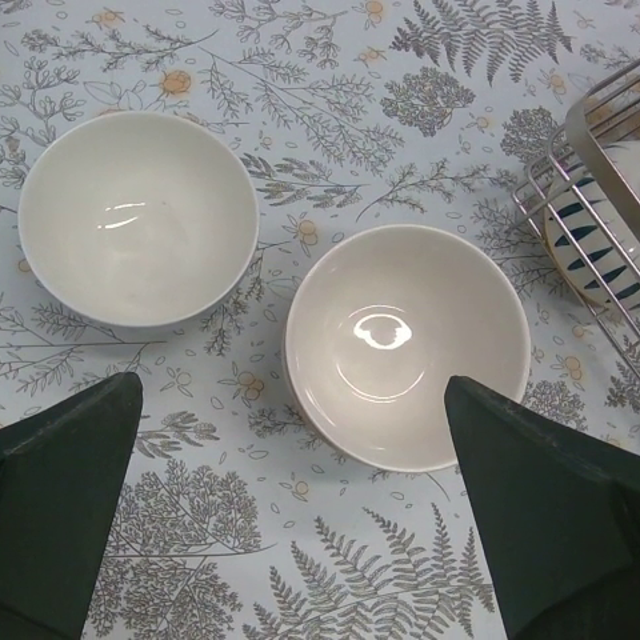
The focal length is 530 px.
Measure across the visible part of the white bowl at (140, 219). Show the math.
Actual size ≈ 11.6 cm
Opposite edges: (19, 220), (259, 220)
Size in the image = 259 − 19 = 240 px
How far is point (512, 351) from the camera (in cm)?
25.2
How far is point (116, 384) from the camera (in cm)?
13.4
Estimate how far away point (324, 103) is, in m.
0.369
